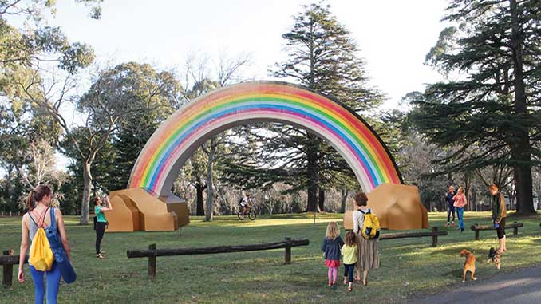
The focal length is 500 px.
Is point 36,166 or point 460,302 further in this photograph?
point 36,166

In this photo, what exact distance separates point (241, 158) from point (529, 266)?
92.8ft

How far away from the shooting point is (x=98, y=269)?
10.7m

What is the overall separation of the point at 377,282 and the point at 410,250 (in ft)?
13.6

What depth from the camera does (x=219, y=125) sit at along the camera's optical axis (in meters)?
18.0

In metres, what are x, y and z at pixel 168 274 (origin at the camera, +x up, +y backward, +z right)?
(-2.46, -10.00, -2.04)

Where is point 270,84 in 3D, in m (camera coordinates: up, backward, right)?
(2.41, -17.95, 0.01)

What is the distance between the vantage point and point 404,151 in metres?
50.0

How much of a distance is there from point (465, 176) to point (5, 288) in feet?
131

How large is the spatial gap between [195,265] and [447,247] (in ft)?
21.9

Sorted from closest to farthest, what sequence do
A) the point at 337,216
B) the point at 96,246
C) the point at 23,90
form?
the point at 96,246
the point at 23,90
the point at 337,216

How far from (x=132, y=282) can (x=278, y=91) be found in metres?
10.2

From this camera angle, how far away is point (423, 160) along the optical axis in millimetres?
48469

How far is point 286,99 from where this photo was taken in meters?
17.8

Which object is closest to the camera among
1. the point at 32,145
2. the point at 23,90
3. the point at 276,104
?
the point at 276,104

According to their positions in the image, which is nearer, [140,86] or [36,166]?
[140,86]

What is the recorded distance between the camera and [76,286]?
8797 millimetres

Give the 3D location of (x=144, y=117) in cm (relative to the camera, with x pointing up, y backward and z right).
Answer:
(204, -2977, -753)

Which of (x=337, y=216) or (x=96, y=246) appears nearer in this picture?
(x=96, y=246)

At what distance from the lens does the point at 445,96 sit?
89.5 ft

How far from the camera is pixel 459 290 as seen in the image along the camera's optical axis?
27.8 feet

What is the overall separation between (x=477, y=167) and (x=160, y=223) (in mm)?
16256

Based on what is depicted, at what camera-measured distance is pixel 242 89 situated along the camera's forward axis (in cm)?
1806
